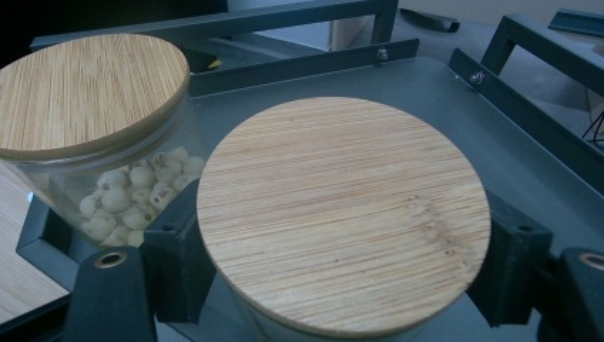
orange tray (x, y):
no orange tray in view
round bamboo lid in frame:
true
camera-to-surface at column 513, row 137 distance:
0.19 metres
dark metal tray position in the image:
column 428, row 91
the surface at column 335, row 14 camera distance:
0.21 metres
